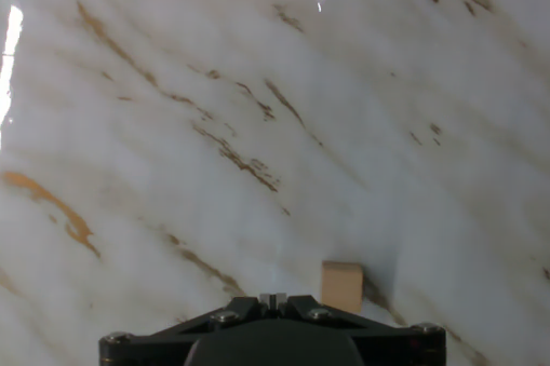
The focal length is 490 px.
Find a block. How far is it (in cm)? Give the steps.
Position in the image: (341, 274)
Edge pixels: (322, 286), (362, 288)
Apparent span = sqrt((362 - 322)^2 + (288 - 286)^2) = 40 px
Actual span: about 2.9 cm
Distance = focal length * actual span / apparent span = 490 * 2.9 / 40 = 35.5 cm
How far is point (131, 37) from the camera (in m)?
0.403
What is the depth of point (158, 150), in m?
0.401
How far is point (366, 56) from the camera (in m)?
0.389
